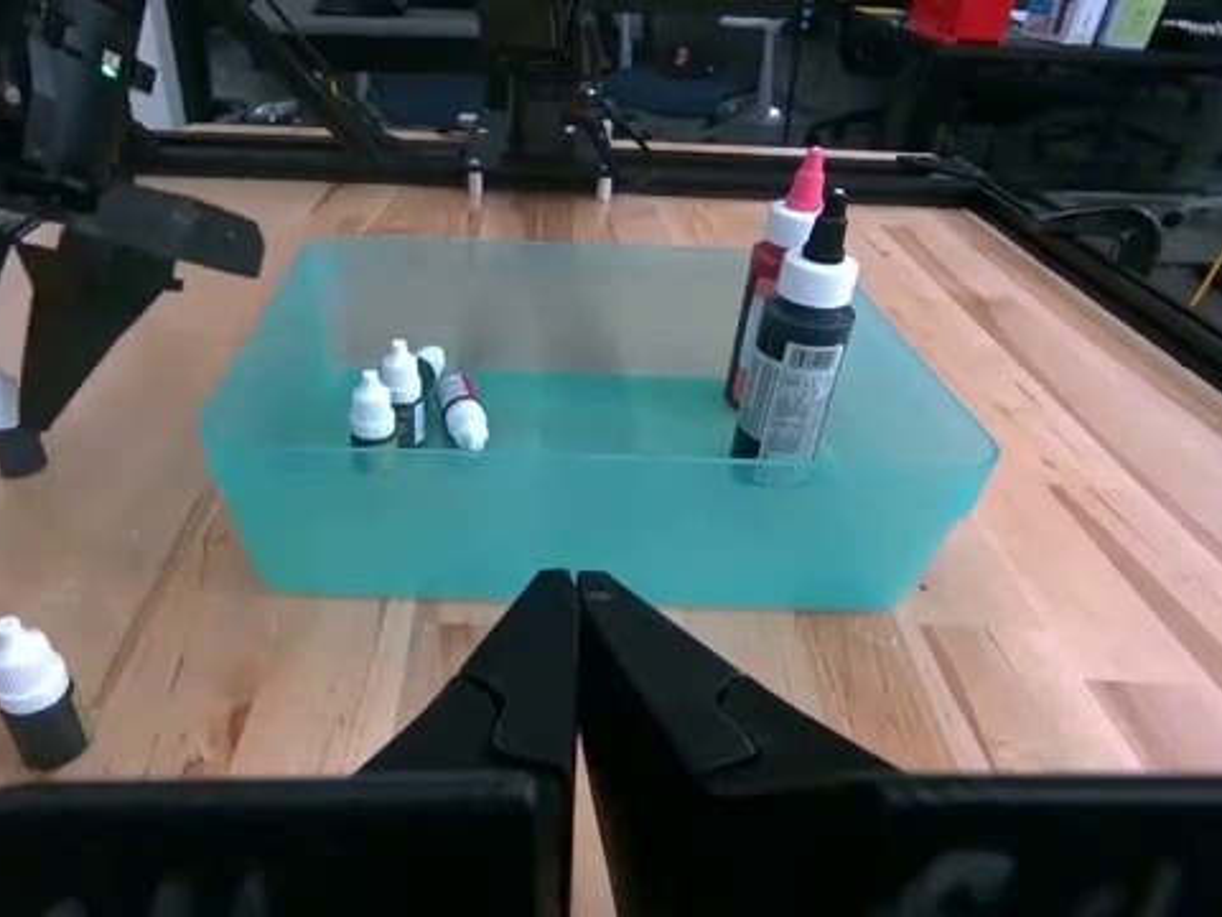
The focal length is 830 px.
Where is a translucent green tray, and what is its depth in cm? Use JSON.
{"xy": [586, 327], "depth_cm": 41.0}
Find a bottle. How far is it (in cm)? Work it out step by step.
Position in the image: (808, 187)
Endpoints: (725, 377), (820, 149)
Apparent size = sqrt((820 - 725)^2 + (377 - 149)^2) = 247 px
Physical size: about 11.1 cm
Depth = focal length * physical size / apparent size = 830 * 11.1 / 247 = 37.3 cm
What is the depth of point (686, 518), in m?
0.262
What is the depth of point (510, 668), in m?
0.075
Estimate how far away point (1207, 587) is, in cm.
30.7
